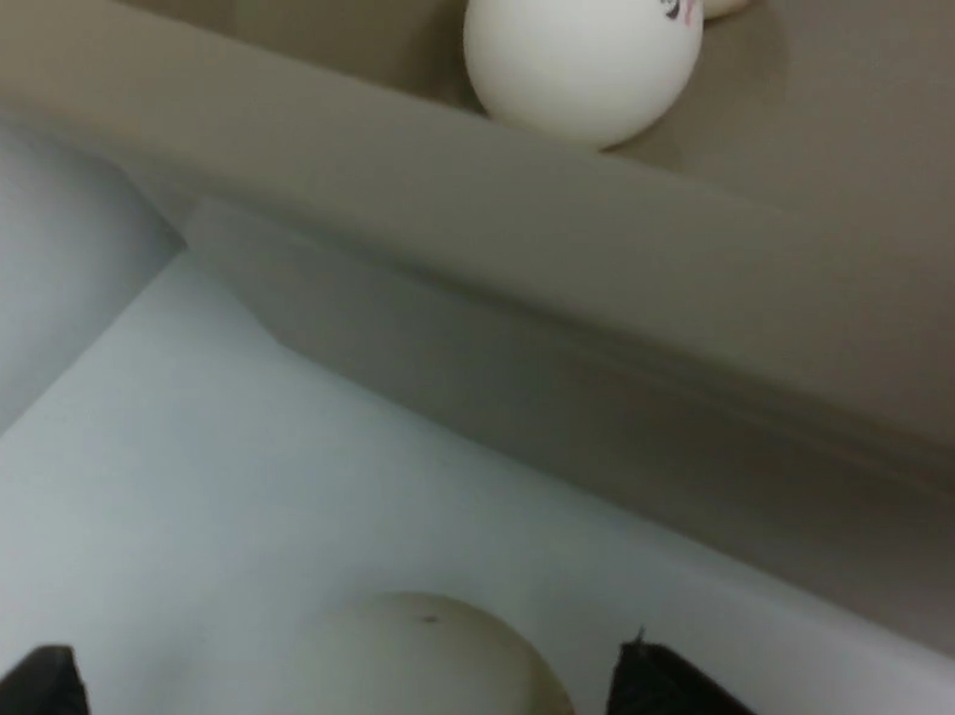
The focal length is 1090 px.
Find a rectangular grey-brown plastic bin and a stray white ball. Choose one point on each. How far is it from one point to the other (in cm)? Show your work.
Rectangular grey-brown plastic bin: pixel (745, 317), depth ≈ 7.2 cm
Stray white ball: pixel (577, 62), depth ≈ 17.6 cm
Difference across the image ≈ 5.5 cm
Depth difference = 17.6 - 7.2 = 10.4 cm
Distance = √(difference across the image² + depth difference²) = √(5.5² + 10.4²) = 11.8 cm
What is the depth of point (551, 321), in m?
0.078
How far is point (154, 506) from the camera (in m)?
0.180
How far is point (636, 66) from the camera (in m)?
0.174
